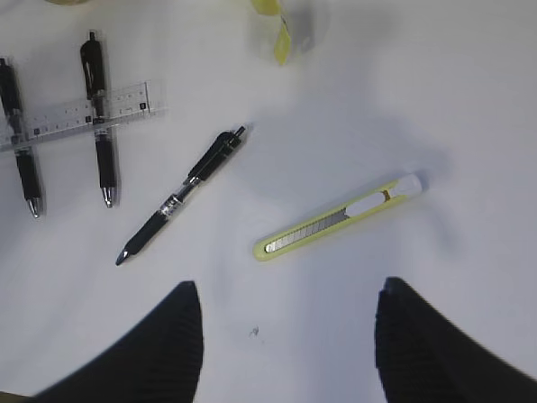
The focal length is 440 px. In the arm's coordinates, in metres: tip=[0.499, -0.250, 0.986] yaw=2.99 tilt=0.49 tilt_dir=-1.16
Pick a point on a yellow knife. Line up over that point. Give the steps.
Yellow knife: at (341, 216)
Where the gripper would land: (356, 229)
Gap right in the image ≈ -0.010 m
Gap up in the image ≈ 0.010 m
Image right, in the arm's axes = (cos(yaw), sin(yaw)) = (cos(2.99), sin(2.99)) = (-0.989, 0.151)
Image up, in the arm's axes = (-sin(yaw), cos(yaw)) = (-0.151, -0.989)
Move = gap right * image right + gap up * image up = -0.010 * (-0.989, 0.151) + 0.010 * (-0.151, -0.989) = (0.008, -0.011) m
Goal = tip + move = (0.499, -0.250) + (0.008, -0.011) = (0.507, -0.261) m
Length of the move = sqrt(0.008^2 + (-0.011)^2) = 0.014 m
Lined up already (within 0.02 m)? 0.014 < 0.02, so yes
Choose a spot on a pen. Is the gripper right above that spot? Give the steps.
Pen: at (180, 194)
Where the gripper would land: (356, 229)
Gap right in the image ≈ -0.133 m
Gap up in the image ≈ 0.025 m
Image right, in the arm's axes = (cos(yaw), sin(yaw)) = (cos(2.99), sin(2.99)) = (-0.989, 0.151)
Image up, in the arm's axes = (-sin(yaw), cos(yaw)) = (-0.151, -0.989)
Move = gap right * image right + gap up * image up = -0.133 * (-0.989, 0.151) + 0.025 * (-0.151, -0.989) = (0.128, -0.045) m
Goal = tip + move = (0.499, -0.250) + (0.128, -0.045) = (0.627, -0.295) m
Length of the move = sqrt(0.128^2 + (-0.045)^2) = 0.136 m
Lined up (within 0.02 m)? 0.136 >= 0.02, so no
